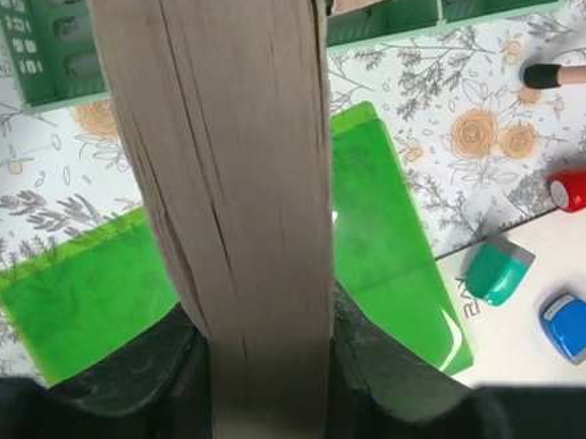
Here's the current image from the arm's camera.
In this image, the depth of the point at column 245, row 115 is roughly 75 millimeters.
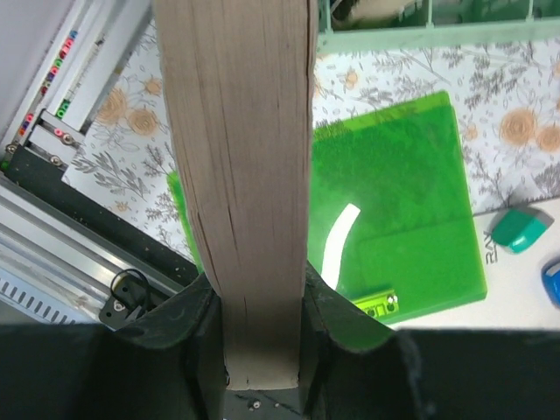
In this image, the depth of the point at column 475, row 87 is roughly 403 millimeters.
